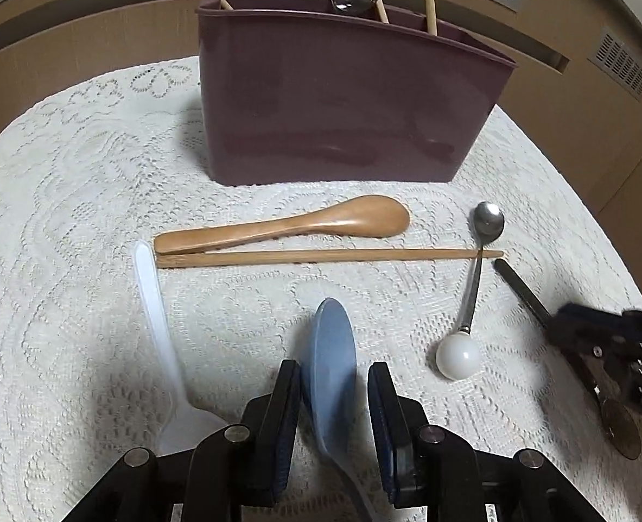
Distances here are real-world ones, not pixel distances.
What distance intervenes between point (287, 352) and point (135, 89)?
28.0cm

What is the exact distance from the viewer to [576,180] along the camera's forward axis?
24.15 inches

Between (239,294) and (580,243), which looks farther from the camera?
(580,243)

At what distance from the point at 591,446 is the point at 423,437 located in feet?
0.531

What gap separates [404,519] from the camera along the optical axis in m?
0.103

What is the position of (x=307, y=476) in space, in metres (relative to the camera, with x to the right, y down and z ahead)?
(-0.006, 0.084, 0.111)

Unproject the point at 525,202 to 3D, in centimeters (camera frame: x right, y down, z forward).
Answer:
(17.8, -5.4, 25.1)

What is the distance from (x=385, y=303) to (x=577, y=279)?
0.177 meters

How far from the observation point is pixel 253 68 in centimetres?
13.8

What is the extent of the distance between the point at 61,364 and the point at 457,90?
257 mm

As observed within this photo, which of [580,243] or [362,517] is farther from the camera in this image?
[580,243]

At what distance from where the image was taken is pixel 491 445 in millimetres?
127

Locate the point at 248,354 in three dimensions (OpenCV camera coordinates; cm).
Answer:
(-3.1, 4.0, 13.8)

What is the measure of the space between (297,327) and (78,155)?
0.213 metres

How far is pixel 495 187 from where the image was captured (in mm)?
251

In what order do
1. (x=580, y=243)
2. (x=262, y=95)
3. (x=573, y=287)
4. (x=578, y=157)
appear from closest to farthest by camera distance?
(x=262, y=95) → (x=573, y=287) → (x=580, y=243) → (x=578, y=157)

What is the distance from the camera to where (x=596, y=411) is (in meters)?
0.142

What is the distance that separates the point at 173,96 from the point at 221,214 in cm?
16.1

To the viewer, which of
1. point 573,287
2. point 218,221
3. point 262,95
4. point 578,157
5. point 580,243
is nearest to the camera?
point 262,95

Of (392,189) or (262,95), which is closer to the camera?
(262,95)

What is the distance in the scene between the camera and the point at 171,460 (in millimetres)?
67

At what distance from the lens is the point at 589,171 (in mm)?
598

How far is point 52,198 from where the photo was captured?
0.169m
